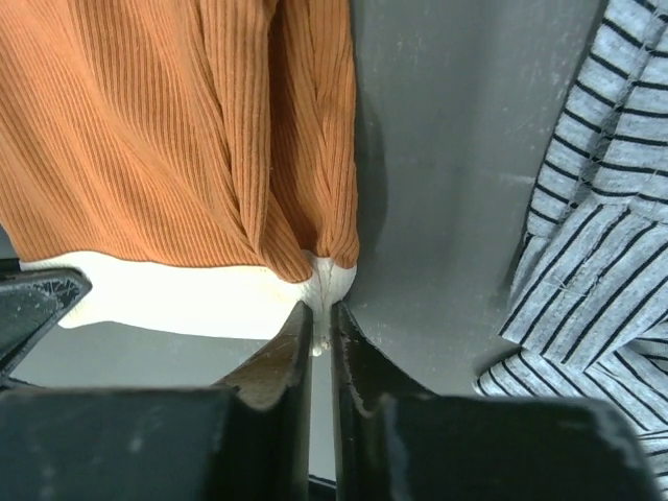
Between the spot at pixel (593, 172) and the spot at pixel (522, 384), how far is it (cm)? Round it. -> About 8 cm
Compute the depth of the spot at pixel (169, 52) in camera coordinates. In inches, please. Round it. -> About 5 in
